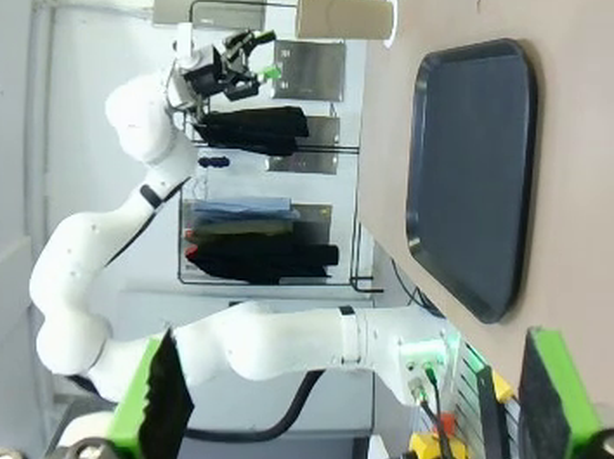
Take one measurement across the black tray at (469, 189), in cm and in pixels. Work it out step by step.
Real size ≈ 26.0 cm
Opposite edges: (462, 302), (479, 46)
Apparent size = √((479 − 462)² + (302 − 46)²) = 257 px
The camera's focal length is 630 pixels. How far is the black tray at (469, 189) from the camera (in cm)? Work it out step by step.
Distance from the camera = focal length × real size ÷ apparent size = 630 × 26.0 ÷ 257 = 63.7 cm
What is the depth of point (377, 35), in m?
1.041
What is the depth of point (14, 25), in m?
3.497
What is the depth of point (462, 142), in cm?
67.4
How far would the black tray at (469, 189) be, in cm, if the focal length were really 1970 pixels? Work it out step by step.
Distance from the camera = focal length × real size ÷ apparent size = 1970 × 26.0 ÷ 257 = 199.3 cm
